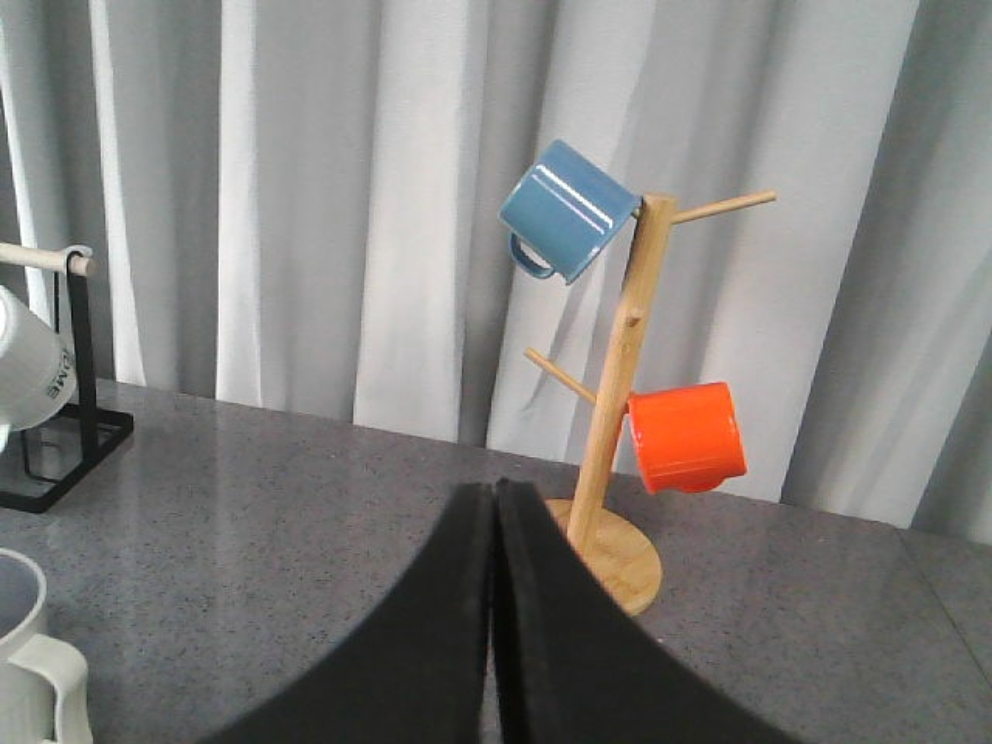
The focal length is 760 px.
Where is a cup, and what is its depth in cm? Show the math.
Location: (566, 208)
Edges: (520, 183), (600, 248)
Size in the image = sqrt((600 - 520)^2 + (248 - 183)^2) = 103 px
Physical size ≈ 6.5 cm
Distance from the camera = focal length * physical size / size in the image = 760 * 6.5 / 103 = 48.0 cm
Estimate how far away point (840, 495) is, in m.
0.713
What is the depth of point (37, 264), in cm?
54.9
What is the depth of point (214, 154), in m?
0.678
